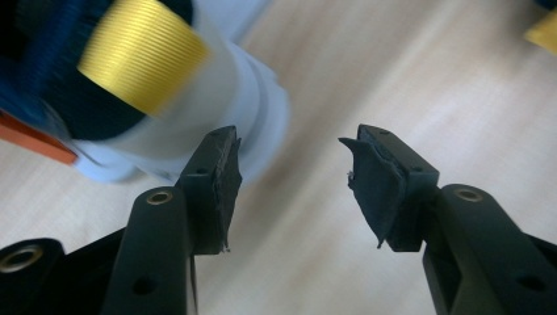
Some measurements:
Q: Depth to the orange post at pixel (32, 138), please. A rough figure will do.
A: approximately 0.15 metres
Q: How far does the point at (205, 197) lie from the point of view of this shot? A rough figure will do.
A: approximately 0.08 metres
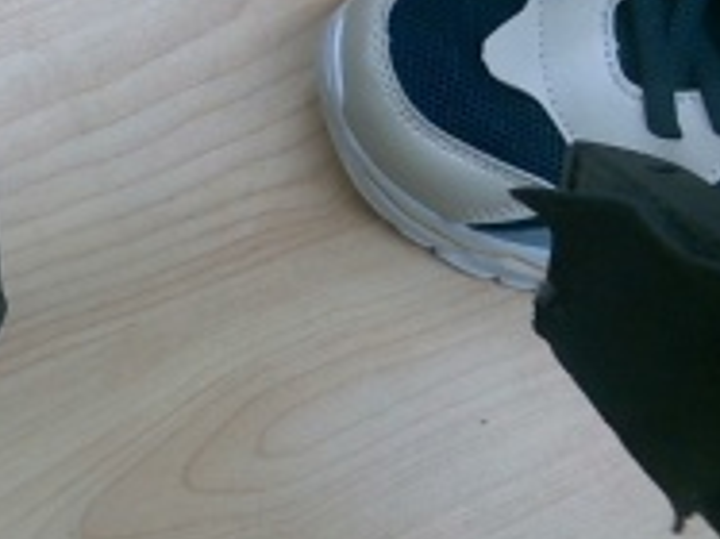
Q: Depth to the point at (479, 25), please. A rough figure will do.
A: approximately 0.21 metres
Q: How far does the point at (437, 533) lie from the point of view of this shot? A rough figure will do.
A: approximately 0.24 metres
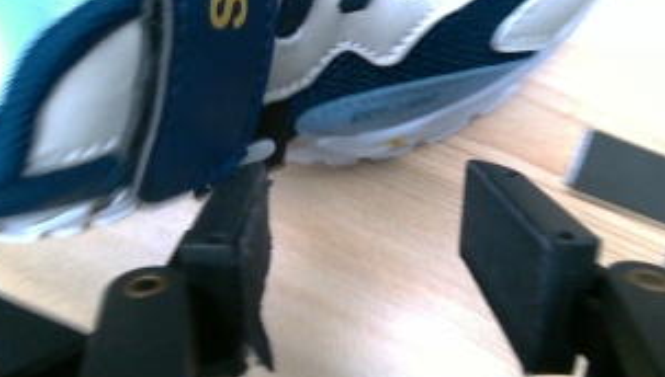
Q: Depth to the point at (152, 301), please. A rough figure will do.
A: approximately 0.06 metres
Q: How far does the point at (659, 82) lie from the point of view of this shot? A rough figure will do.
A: approximately 0.16 metres
